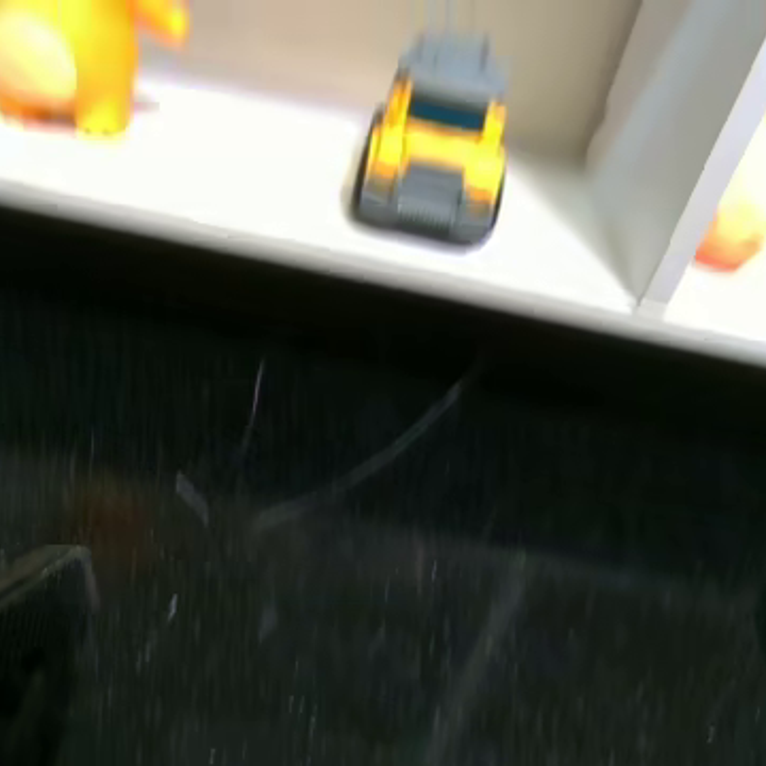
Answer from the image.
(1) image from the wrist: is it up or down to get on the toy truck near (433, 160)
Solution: Up.
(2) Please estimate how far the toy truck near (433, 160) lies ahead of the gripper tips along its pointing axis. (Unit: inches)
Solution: 8.4 inches.
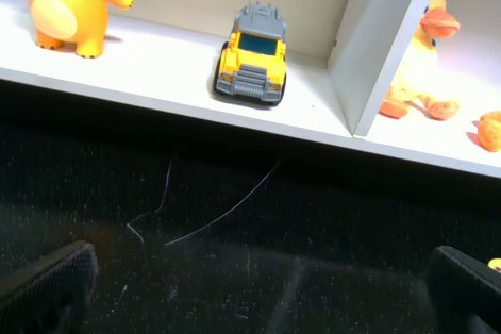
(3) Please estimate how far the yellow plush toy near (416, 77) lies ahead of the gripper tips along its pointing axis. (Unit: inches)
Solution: 11.3 inches.
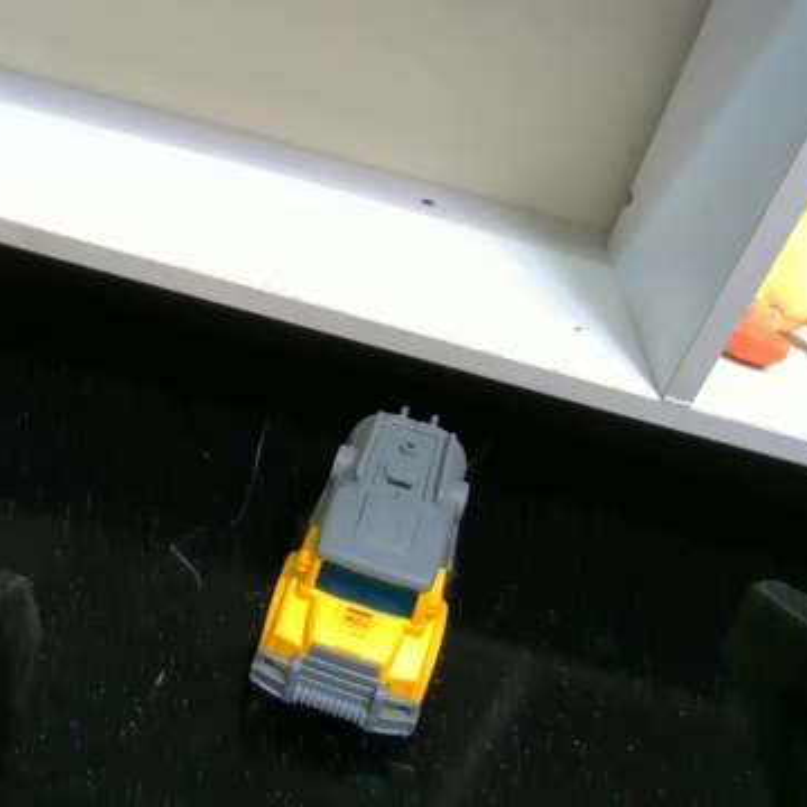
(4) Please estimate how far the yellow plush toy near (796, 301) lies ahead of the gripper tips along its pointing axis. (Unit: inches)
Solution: 10.4 inches.
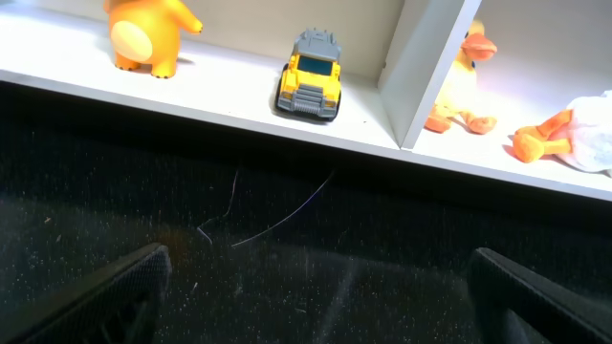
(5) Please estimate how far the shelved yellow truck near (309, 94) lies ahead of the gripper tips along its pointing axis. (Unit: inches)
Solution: 8.3 inches.
